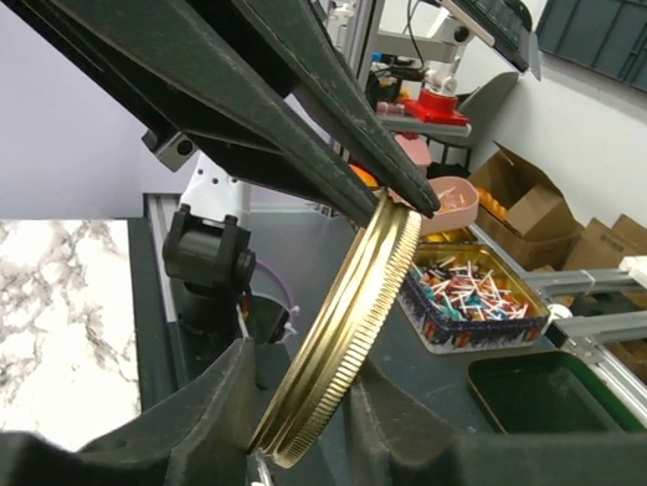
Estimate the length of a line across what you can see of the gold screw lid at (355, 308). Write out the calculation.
Physical size ≈ 7.0 cm
Endpoints: (276, 462), (407, 208)
Apparent size = sqrt((407 - 276)^2 + (462 - 208)^2) = 286 px
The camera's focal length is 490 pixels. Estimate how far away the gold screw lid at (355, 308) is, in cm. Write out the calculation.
Distance from the camera = focal length * physical size / apparent size = 490 * 7.0 / 286 = 12.0 cm
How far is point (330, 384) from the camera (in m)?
0.109
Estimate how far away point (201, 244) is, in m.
0.470
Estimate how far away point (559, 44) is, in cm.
238.3
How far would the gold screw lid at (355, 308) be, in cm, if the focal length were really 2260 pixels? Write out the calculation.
Distance from the camera = focal length * physical size / apparent size = 2260 * 7.0 / 286 = 55.3 cm
